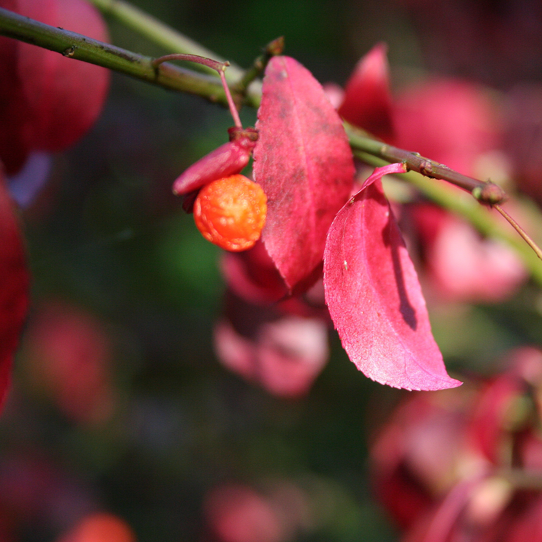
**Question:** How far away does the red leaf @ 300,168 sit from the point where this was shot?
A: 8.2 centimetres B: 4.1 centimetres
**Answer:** A

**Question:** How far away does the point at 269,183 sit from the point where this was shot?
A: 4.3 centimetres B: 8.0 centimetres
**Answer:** B

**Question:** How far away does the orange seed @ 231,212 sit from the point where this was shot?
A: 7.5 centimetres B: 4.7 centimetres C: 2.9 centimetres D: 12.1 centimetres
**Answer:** A

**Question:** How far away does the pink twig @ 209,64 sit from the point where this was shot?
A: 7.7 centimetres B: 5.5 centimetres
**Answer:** A

